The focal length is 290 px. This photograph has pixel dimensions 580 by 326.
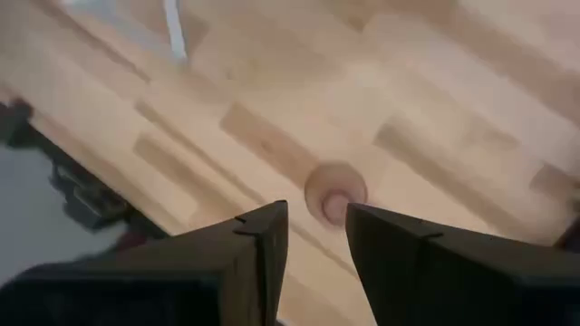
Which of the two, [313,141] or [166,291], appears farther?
[313,141]

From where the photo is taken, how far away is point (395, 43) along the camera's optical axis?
316 mm

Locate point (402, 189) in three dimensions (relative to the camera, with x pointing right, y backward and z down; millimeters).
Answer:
(123, -322, 28)

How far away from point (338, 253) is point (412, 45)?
24.2 centimetres

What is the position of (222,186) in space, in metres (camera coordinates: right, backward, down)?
(-0.080, -0.348, 0.027)

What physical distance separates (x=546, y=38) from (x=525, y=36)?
0.02 meters

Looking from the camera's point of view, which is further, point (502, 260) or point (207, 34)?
point (207, 34)

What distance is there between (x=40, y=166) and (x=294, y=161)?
330 mm

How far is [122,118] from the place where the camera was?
359mm

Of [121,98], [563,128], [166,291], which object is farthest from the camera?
[121,98]

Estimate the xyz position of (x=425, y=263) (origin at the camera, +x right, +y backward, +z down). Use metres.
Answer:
(0.028, -0.060, 0.021)

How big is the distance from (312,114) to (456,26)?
0.580ft

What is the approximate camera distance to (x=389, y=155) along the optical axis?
1.056 ft

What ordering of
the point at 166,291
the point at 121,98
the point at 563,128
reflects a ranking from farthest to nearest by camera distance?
the point at 121,98 > the point at 563,128 > the point at 166,291

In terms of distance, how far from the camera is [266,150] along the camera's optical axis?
0.34 metres

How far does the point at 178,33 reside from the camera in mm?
346

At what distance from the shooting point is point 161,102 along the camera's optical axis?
35.2cm

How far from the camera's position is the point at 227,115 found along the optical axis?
1.125 ft

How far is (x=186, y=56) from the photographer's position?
34.6cm

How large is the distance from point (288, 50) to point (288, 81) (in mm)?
35

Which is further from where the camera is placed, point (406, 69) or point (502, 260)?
point (406, 69)

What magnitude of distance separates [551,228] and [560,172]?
59 mm

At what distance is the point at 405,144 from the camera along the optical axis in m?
0.32
